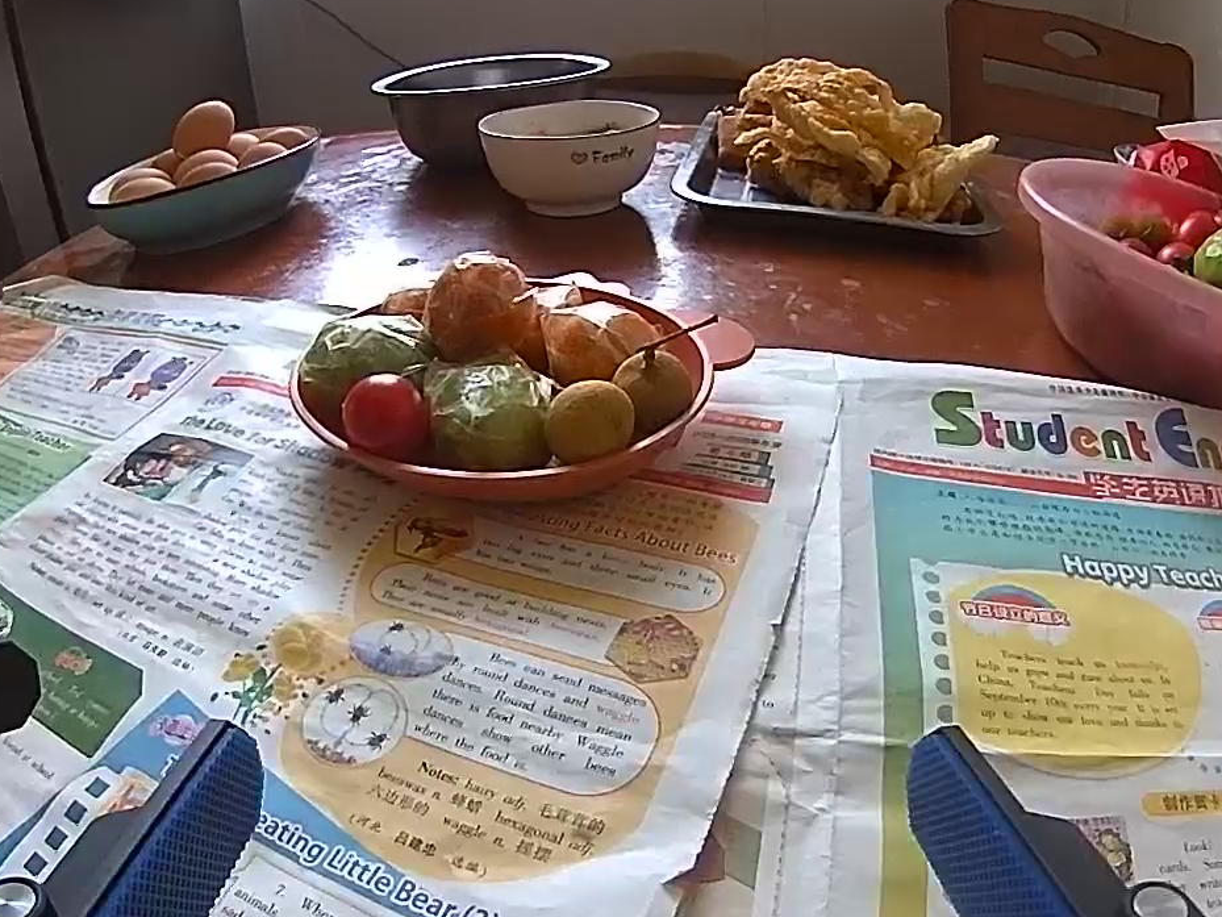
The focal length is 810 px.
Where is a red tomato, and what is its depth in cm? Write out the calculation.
Position in the image: (383, 412)
Edge pixels: (379, 455), (395, 375)
Size in pixels = sqrt((395 - 379)^2 + (455 - 375)^2) = 82 px
Actual size: about 2.6 cm
Distance from the camera = focal length * actual size / size in pixels = 810 * 2.6 / 82 = 25.7 cm
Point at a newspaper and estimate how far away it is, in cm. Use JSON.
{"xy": [493, 715], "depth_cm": 19.8}
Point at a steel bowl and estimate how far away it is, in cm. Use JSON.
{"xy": [434, 103], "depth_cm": 52.3}
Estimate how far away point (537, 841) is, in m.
0.170
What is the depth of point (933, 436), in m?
0.279
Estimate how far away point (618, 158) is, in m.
0.442
